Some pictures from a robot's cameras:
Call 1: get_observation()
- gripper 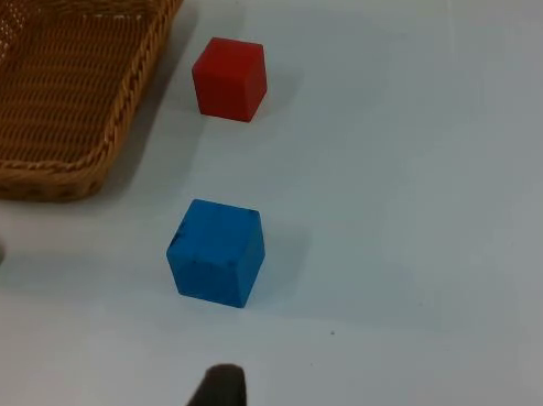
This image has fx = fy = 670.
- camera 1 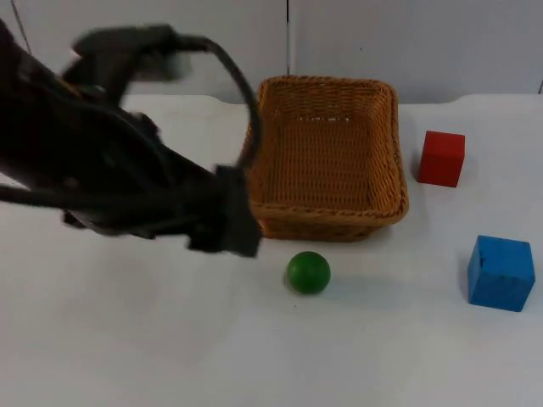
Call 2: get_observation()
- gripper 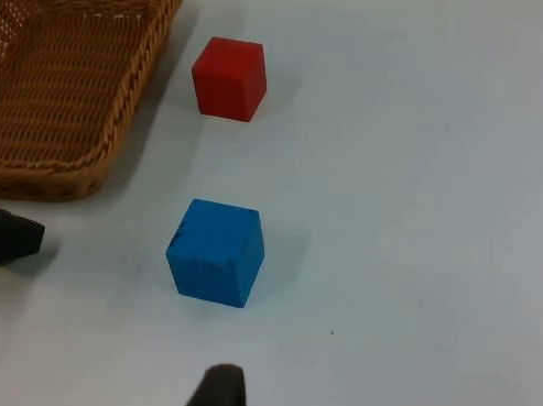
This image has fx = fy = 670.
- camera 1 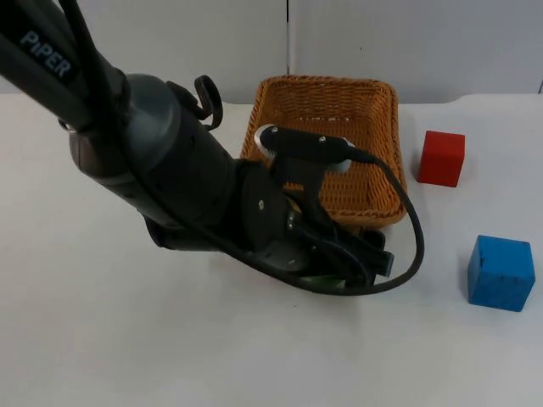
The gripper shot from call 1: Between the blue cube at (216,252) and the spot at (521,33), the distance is 38.8 cm.
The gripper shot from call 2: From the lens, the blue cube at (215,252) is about 42.7 cm away.
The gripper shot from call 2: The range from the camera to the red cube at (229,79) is 55.5 cm.
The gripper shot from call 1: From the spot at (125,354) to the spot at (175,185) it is 15.3 cm.
